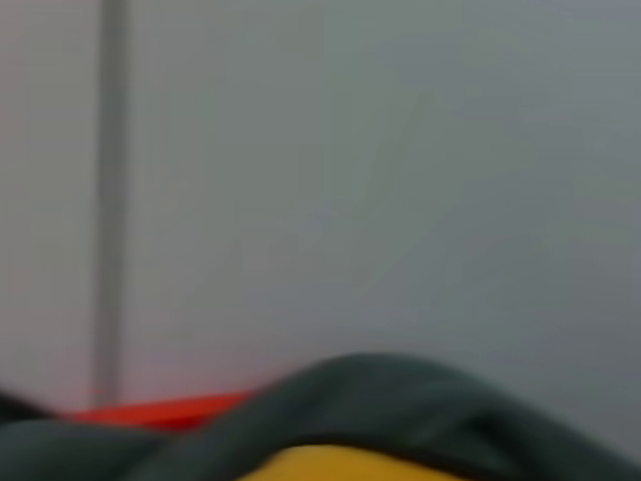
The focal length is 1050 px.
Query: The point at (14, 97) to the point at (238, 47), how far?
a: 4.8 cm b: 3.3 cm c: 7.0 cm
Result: c
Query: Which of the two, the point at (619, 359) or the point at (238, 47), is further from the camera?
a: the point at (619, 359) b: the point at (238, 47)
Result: a
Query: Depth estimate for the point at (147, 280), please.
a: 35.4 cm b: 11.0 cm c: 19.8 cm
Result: a
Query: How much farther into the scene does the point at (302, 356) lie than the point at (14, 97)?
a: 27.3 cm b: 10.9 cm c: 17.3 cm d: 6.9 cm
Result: d
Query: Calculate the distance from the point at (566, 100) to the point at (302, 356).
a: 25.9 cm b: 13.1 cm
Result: b
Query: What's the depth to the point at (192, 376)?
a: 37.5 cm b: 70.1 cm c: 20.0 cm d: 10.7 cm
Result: a
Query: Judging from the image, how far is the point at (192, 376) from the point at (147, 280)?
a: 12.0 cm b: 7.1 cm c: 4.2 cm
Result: c
